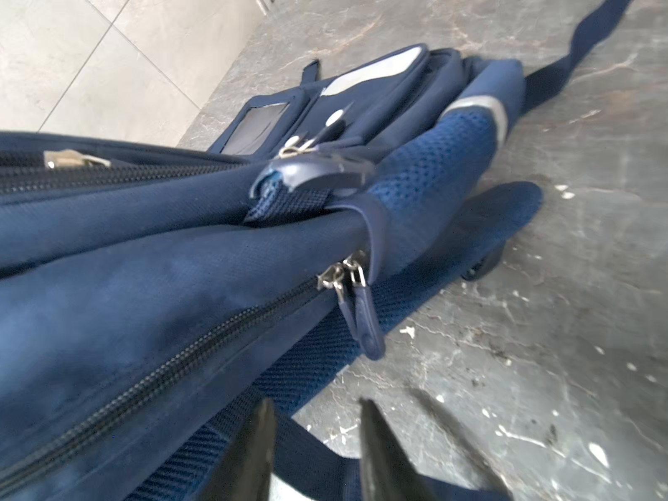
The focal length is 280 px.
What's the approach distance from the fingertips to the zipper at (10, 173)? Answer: around 1.8cm
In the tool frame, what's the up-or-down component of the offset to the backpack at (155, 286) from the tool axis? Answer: 4.4cm up
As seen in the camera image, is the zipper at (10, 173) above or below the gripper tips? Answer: above
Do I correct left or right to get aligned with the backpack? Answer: left
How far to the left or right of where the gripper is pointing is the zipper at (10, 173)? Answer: 9.0cm left
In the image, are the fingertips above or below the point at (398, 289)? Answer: below
